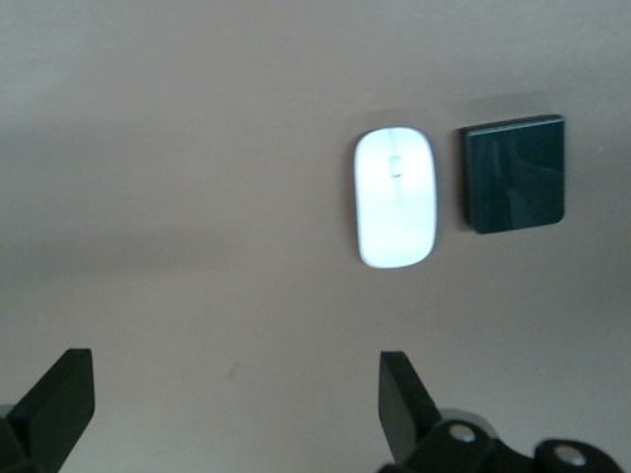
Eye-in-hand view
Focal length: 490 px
1. Looking at the gripper, is the white mouse at pixel (395,174) off to its left or its right?
Right
2. how much further does the gripper need to advance to be level with the white mouse at pixel (395,174)
Roughly is fine.
20 centimetres
